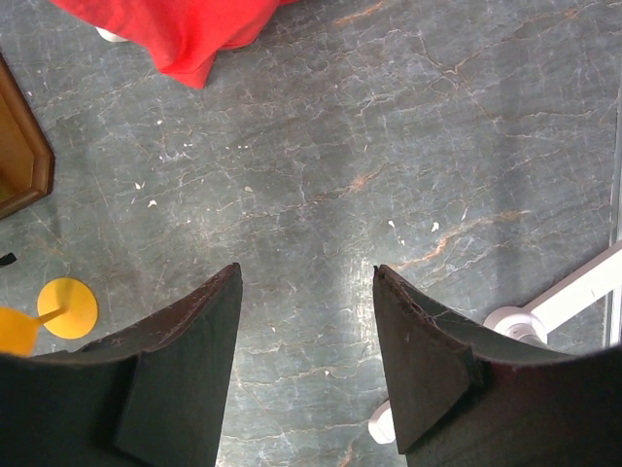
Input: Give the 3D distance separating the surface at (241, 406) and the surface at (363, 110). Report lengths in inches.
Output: approximately 14.4 in
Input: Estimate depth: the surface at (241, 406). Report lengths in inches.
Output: approximately 17.7 in
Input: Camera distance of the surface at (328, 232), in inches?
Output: approximately 16.5 in
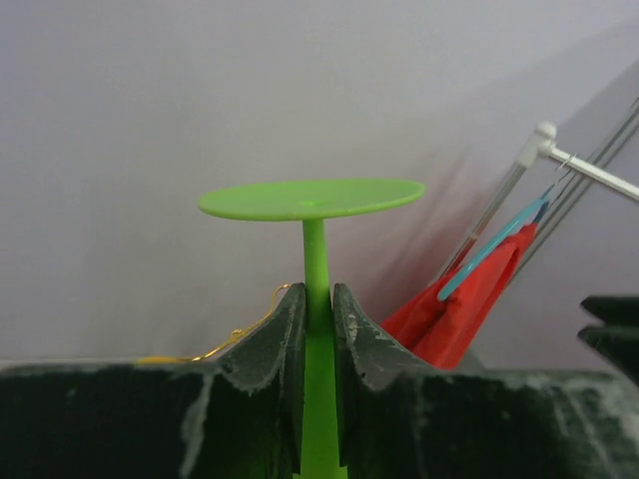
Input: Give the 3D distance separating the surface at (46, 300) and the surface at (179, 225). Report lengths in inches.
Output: approximately 7.8 in
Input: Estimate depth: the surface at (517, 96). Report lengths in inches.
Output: approximately 23.8 in
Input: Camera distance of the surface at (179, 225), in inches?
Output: approximately 19.9 in
